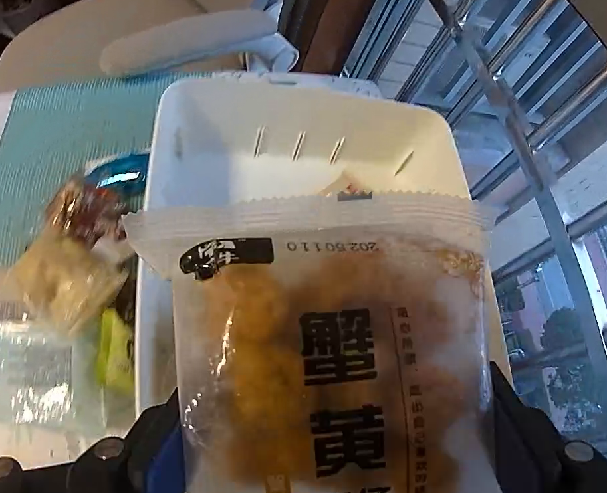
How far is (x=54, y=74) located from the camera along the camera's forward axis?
596 mm

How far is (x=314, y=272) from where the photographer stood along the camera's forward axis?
0.099 meters

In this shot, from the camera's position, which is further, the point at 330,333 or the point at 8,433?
the point at 8,433

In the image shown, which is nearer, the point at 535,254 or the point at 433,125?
the point at 433,125

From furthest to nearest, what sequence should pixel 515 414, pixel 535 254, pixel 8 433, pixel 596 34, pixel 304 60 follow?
pixel 304 60 → pixel 535 254 → pixel 596 34 → pixel 8 433 → pixel 515 414

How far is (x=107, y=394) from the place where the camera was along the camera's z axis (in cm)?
23.3

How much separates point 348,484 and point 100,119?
1.305 feet

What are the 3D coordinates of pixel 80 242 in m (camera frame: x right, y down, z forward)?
(-0.151, -0.004, 0.249)

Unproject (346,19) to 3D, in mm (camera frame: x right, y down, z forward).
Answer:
(80, -472, 756)

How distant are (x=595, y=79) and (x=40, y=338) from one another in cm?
52.5

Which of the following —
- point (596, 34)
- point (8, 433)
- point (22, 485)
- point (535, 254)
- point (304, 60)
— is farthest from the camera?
point (304, 60)

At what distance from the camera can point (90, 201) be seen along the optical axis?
290mm

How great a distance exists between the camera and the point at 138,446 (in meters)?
0.080

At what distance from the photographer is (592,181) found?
0.344 meters

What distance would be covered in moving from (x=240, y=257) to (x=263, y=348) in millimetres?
23

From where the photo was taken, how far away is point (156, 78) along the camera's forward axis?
1.307ft

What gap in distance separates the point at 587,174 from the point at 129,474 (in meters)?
0.452

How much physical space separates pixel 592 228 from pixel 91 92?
1.763ft

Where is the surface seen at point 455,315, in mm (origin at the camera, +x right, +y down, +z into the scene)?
(39, 18, 100)

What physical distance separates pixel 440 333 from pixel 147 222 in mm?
82

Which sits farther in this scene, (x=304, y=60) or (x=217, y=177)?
(x=304, y=60)

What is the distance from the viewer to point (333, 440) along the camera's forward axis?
87 millimetres

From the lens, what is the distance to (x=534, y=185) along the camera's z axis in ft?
1.313
